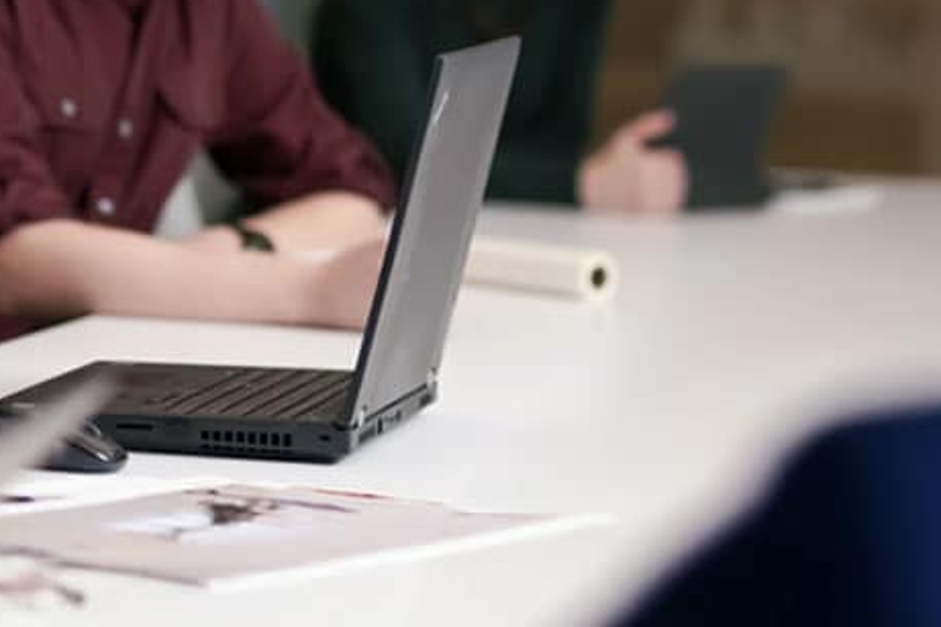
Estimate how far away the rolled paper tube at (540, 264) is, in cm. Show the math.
Edges: (467, 260), (616, 278)
Actual span ≈ 10.7 cm
Span in pixels = sqrt((616 - 467)^2 + (278 - 260)^2) = 150 px
Focal length ≈ 3940 px
Distance from the camera = focal length * actual span / span in pixels = 3940 * 10.7 / 150 = 281.1 cm
